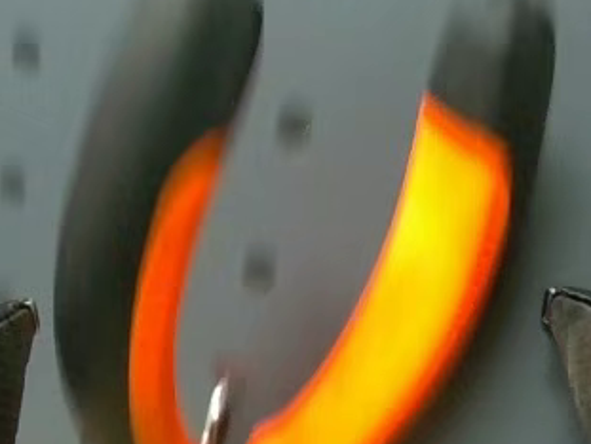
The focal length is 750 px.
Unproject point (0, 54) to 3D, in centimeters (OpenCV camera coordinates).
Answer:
(-5.2, -3.0, 12.9)

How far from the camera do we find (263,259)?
12.3 centimetres

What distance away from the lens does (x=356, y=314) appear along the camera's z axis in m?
0.119

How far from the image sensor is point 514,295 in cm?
11.4

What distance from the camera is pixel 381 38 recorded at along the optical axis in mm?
112

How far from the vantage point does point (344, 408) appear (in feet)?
0.357

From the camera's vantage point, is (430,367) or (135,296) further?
(430,367)

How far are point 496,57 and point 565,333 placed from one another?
0.132 ft

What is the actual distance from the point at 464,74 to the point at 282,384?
0.194 ft

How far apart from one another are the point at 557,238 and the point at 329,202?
33mm

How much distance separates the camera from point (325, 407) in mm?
111

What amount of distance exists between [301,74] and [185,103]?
4.3 centimetres

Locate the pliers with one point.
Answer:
(401, 310)

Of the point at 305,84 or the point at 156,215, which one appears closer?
the point at 156,215

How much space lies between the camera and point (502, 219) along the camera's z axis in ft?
0.365

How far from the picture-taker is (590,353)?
96 mm

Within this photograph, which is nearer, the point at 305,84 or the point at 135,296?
the point at 135,296

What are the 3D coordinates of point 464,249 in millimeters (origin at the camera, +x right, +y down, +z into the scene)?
(22, 4, 100)
